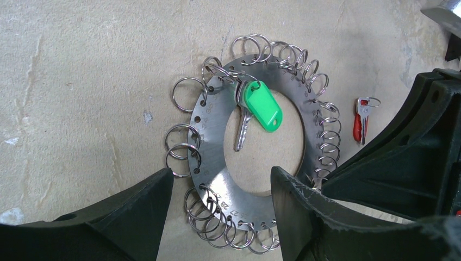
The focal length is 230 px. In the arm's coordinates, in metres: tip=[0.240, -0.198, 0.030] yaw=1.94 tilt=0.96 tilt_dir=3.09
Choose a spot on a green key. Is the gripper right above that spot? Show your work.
Green key: at (261, 103)
Going straight down, the gripper lands at: (208, 168)
Gap right in the image ≈ 0.039 m
Gap up in the image ≈ 0.047 m
Image right, in the arm's axes = (cos(yaw), sin(yaw)) = (cos(1.94), sin(1.94)) = (-0.361, 0.933)
Image up, in the arm's axes = (-sin(yaw), cos(yaw)) = (-0.933, -0.361)
Move = gap right × image right + gap up × image up = 0.039 × (-0.361, 0.933) + 0.047 × (-0.933, -0.361) = (-0.058, 0.019) m
Goal = tip + move = (0.240, -0.198) + (-0.058, 0.019) = (0.182, -0.179) m
Distance to move = √((-0.058)² + 0.019²) = 0.061 m
Lined up (within 0.02 m)? 0.061 ≥ 0.02, so no
